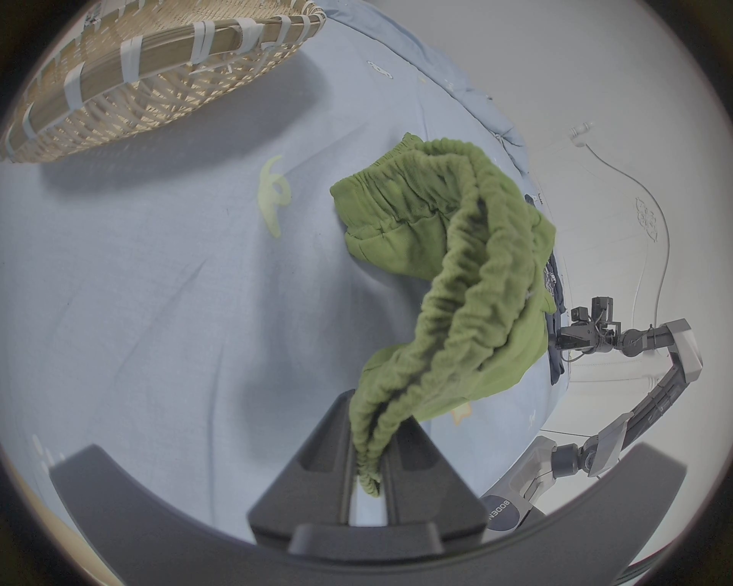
Does the spot at pixel x=362, y=134 or the spot at pixel x=234, y=154 sit farther from the camera?
Answer:
The spot at pixel x=362, y=134
Report the depth value at the spot at pixel x=273, y=408. Measure in millimeters.
Answer:
86 mm
What distance is there between the spot at pixel x=359, y=132 and the spot at pixel x=273, y=408? Measure in millimeters.
Answer:
223 mm
I want to know how far the spot at pixel x=217, y=337 is from the camera. Measure in millimeters.
Answer:
80 mm
the spot at pixel x=359, y=132 further from lens than the spot at pixel x=360, y=339
Reply YES or NO.
Answer:
YES
Quick one: depth of the spot at pixel x=367, y=139? Measure in millimeters.
Answer:
157 mm
